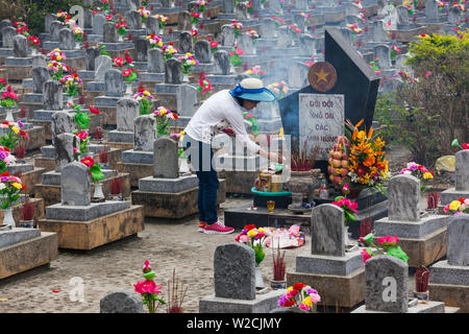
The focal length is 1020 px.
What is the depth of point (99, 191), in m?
12.508
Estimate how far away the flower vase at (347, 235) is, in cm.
1017.2
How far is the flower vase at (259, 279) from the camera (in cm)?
949.2
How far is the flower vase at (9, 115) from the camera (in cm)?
1765.6
